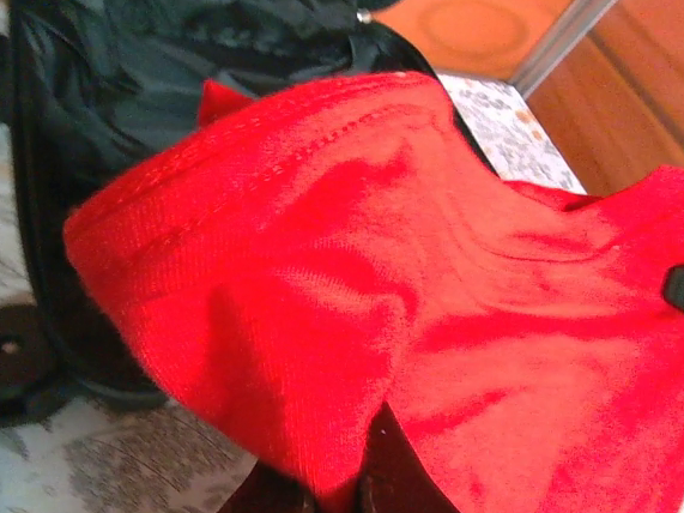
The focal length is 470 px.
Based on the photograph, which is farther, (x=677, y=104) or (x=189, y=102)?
(x=677, y=104)

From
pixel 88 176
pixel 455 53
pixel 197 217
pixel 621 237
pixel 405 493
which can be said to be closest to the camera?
pixel 405 493

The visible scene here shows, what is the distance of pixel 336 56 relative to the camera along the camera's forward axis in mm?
491

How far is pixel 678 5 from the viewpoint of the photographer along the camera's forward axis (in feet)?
2.112

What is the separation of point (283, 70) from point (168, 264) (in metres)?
0.445

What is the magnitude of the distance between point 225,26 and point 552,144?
0.555 meters

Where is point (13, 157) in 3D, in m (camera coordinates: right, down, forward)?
(-0.180, -0.054, 0.248)

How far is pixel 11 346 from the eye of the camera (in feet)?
0.803

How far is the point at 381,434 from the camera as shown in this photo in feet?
0.229

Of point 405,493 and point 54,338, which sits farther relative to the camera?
point 54,338

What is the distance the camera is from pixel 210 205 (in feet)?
0.272

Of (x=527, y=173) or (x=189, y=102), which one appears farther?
(x=527, y=173)

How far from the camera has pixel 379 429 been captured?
2.80 inches

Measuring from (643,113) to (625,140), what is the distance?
4.4 cm

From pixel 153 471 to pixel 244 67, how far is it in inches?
14.39

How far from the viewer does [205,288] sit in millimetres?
82

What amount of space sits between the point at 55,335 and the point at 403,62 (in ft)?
1.370

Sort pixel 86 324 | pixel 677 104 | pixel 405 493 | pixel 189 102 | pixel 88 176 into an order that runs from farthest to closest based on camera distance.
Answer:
pixel 677 104
pixel 189 102
pixel 88 176
pixel 86 324
pixel 405 493

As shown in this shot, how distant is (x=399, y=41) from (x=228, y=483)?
1.455 feet

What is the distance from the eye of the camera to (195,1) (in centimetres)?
38.1

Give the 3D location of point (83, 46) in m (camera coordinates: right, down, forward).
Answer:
(-0.202, -0.164, 0.352)

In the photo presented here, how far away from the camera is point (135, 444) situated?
0.947 feet

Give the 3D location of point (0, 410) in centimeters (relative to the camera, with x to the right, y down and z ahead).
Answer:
(-18.0, 8.1, 24.0)
